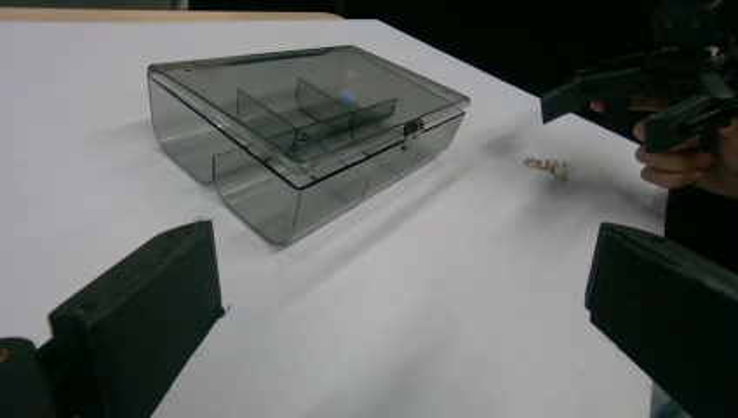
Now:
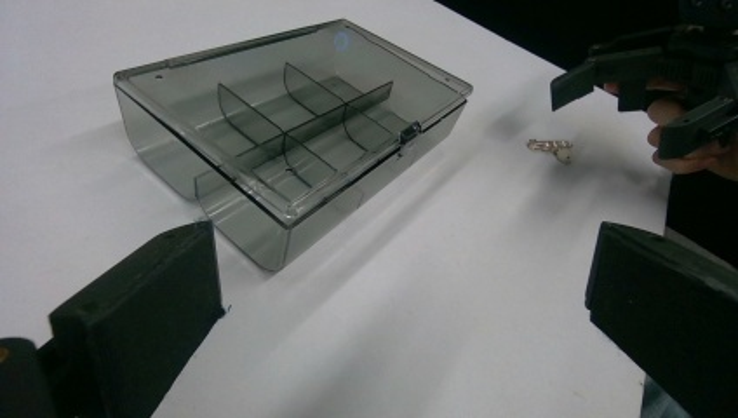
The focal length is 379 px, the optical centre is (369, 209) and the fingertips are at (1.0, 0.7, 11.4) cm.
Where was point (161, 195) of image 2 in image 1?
[179, 179]
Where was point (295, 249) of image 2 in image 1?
[303, 222]
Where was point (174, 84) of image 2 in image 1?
[200, 79]
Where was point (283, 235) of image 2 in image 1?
[294, 199]
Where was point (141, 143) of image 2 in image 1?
[166, 133]
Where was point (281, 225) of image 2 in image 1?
[292, 188]
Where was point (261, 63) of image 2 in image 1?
[277, 79]
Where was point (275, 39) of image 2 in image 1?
[291, 55]
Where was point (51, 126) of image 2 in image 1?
[84, 120]
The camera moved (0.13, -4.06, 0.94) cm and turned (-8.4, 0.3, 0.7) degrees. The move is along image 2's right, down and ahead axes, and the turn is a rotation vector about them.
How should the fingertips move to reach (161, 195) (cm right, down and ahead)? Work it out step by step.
In image 1: (179, 179)
Lens distortion: small
With the camera's turn undone = (179, 179) rotated by (8.4, -0.3, -0.7) degrees = (172, 124)
Parallax in y = 124 - 195 = -71 px
Pixels from centre = 124 - 209 = -85 px
Depth = (focal length * move down - pixels from centre * move ahead) / parallax = (379 * (-4.06) - (-85) * 0.94) / (-71) = (-1538.74 - (-79.9)) / (-71) = -1458.84 / (-71) = 20.5 cm
Right of the camera = (x - centre x) * depth / focal length = (161 - 369) * 20.5 / 379 = -11.3 cm
Down from the camera = (y - centre y) * depth / focal length = (195 - 209) * 20.5 / 379 = -0.8 cm
Offset = (right, down, depth) - fingertips = (-11.3, -0.8, 20.5) - (1.0, 0.7, 11.4) = (-12.3, -1.5, 9.1) cm
Would the fingertips close on that exact spot? no
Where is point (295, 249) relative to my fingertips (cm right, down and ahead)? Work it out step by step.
In image 1: (303, 222)
Lens distortion: small
With the camera's turn undone = (303, 222) rotated by (8.4, -0.3, -0.7) degrees = (300, 167)
Parallax in y = 167 - 249 = -82 px
Pixels from centre = 167 - 209 = -42 px
Depth = (focal length * move down - pixels from centre * move ahead) / parallax = (379 * (-4.06) - (-42) * 0.94) / (-82) = (-1538.74 - (-39.48)) / (-82) = -1499.26 / (-82) = 18.3 cm
Right of the camera = (x - centre x) * depth / focal length = (295 - 369) * 18.3 / 379 = -3.6 cm
Down from the camera = (y - centre y) * depth / focal length = (249 - 209) * 18.3 / 379 = 1.9 cm
Offset = (right, down, depth) - fingertips = (-3.6, 1.9, 18.3) - (1.0, 0.7, 11.4) = (-4.6, 1.2, 6.9) cm
Would the fingertips close on that exact spot? no
